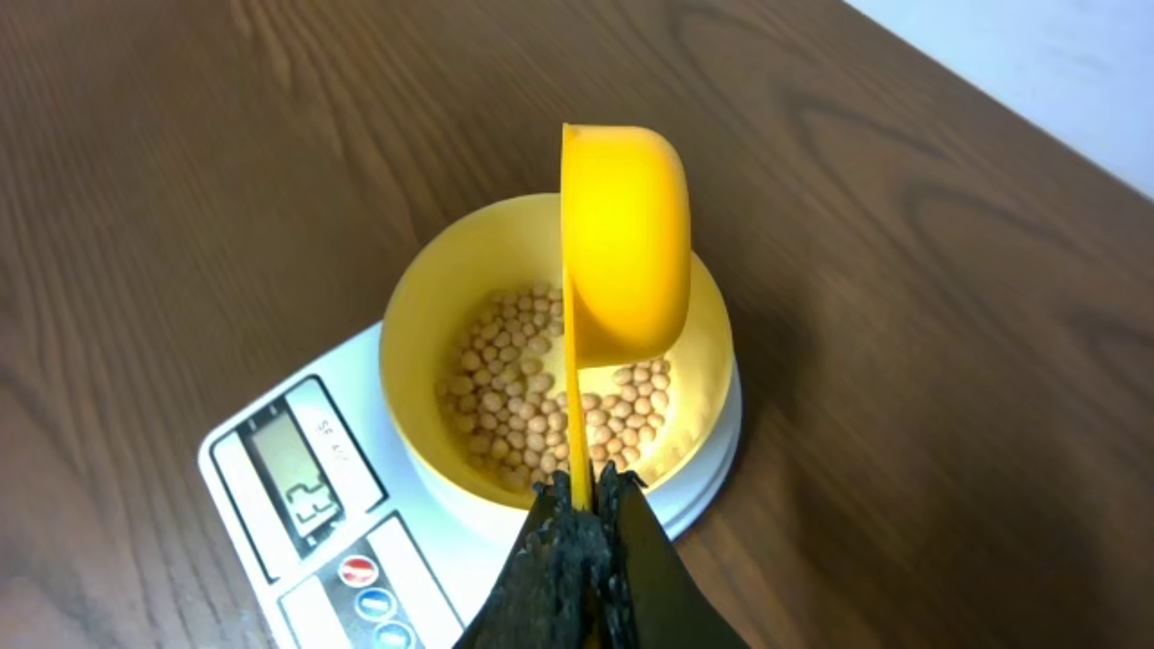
Depth from the camera, the yellow scoop seen at [622, 177] as reference: is the white scale seen at [370, 570] farther or closer?
farther
Given that the yellow scoop seen at [622, 177] won't move, must the white scale seen at [370, 570] go left or right to reach it?
right
Which way, up or down in the image, would the bowl seen at [494, 251] have to slide to end up at the display seen at [302, 487]?
down
Seen in the photo, is the yellow scoop seen at [622, 177] positioned left or right of the display seen at [302, 487]?
right
to bring the bowl seen at [494, 251] to the yellow scoop seen at [622, 177], closer to camera or farther from camera?
closer
Which way in the image, up or down, should the robot move the white scale seen at [370, 570] to put it at the yellow scoop seen at [622, 177]?
up
Would a person carrying the display seen at [302, 487] over to the bowl seen at [494, 251] have to move it toward the right or the left side of the photo?
right
